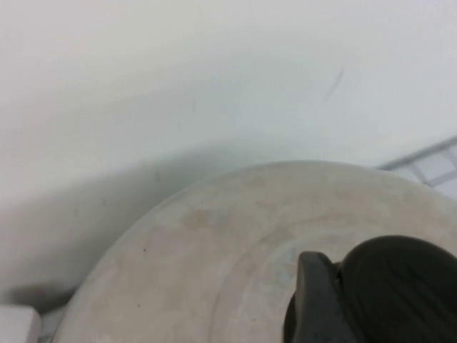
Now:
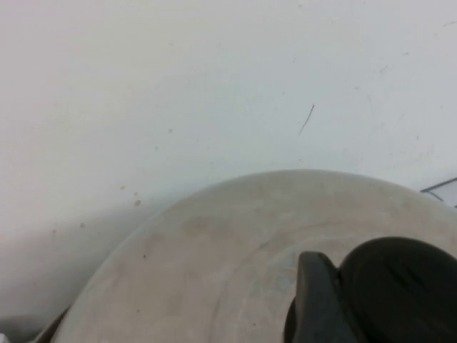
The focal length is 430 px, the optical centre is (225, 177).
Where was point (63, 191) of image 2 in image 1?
[91, 166]
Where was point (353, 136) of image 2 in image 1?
[382, 99]
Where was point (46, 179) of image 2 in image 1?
[75, 156]
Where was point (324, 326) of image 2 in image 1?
on the gripper
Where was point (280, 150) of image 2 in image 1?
[308, 117]
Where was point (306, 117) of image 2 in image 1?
[339, 84]
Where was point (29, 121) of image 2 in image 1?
[58, 104]
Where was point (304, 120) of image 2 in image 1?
[336, 87]
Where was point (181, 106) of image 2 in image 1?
[213, 81]
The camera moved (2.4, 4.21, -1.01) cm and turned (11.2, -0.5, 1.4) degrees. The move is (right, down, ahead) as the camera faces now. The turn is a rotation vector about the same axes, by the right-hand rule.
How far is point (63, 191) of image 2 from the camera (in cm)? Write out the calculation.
In image 1: (91, 166)
Lens distortion: small
Corrected for the turn = (91, 166) rotated by (-11.2, 0.5, -1.4) degrees = (94, 254)
Shift in y = 254 − 191 = 63 px
Pixels from centre = 254 − 177 = 77 px
Depth = (focal length × move down − pixels from centre × move ahead) ÷ shift = (430 × 4.21 − 77 × (-1.01)) ÷ 63 = (1810.3 − (-77.77)) ÷ 63 = 1888.07 ÷ 63 = 30.0 cm
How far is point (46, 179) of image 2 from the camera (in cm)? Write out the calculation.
In image 1: (75, 156)
Lens distortion: small
Corrected for the turn = (75, 156) rotated by (-11.2, 0.5, -1.4) degrees = (78, 244)
Shift in y = 244 − 179 = 65 px
Pixels from centre = 244 − 177 = 67 px
Depth = (focal length × move down − pixels from centre × move ahead) ÷ shift = (430 × 4.21 − 67 × (-1.01)) ÷ 65 = (1810.3 − (-67.67)) ÷ 65 = 1877.97 ÷ 65 = 28.9 cm
